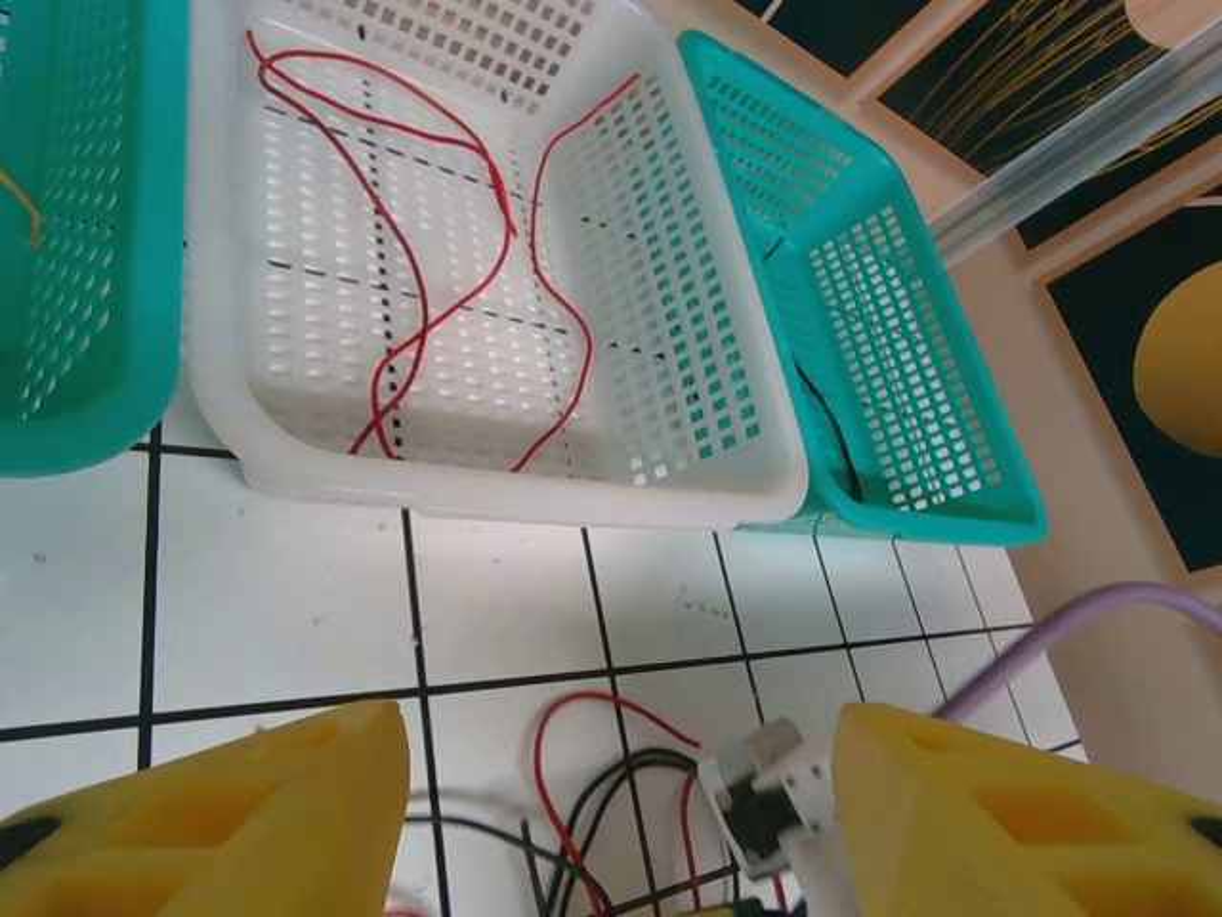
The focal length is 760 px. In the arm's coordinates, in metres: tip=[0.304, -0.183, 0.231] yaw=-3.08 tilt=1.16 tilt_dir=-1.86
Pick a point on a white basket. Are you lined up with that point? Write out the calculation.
White basket: pixel (680, 438)
Spot straight below the gripper: (191, 861)
Error right in the picture ≈ 0.170 m
Error up in the picture ≈ 0.204 m
Picture right, in the arm's axes = (cos(yaw), sin(yaw)) = (cos(-3.08), sin(-3.08)) = (-0.998, -0.062)
Picture up, in the arm's axes = (-sin(yaw), cos(yaw)) = (0.062, -0.998)
Move = error right · picture right + error up · picture up = 0.170 · (-0.998, -0.062) + 0.204 · (0.062, -0.998) = (-0.157, -0.214) m
New position = tip + move = (0.304, -0.183) + (-0.157, -0.214) = (0.147, -0.397) m
Length of the move = √((-0.157)² + (-0.214)²) = 0.265 m
Lined up (within 0.02 m)? 0.265 ≥ 0.02, so no
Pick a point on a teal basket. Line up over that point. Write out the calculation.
Teal basket: pixel (90, 67)
Spot straight below the gripper: (191, 861)
Error right in the picture ≈ -0.117 m
Error up in the picture ≈ 0.247 m
Picture right, in the arm's axes = (cos(yaw), sin(yaw)) = (cos(-3.08), sin(-3.08)) = (-0.998, -0.062)
Picture up, in the arm's axes = (-sin(yaw), cos(yaw)) = (0.062, -0.998)
Move = error right · picture right + error up · picture up = -0.117 · (-0.998, -0.062) + 0.247 · (0.062, -0.998) = (0.132, -0.239) m
New position = tip + move = (0.304, -0.183) + (0.132, -0.239) = (0.436, -0.422) m
Length of the move = √(0.132² + (-0.239)²) = 0.273 m
Lined up before the move (within 0.02 m)? 0.273 ≥ 0.02, so no
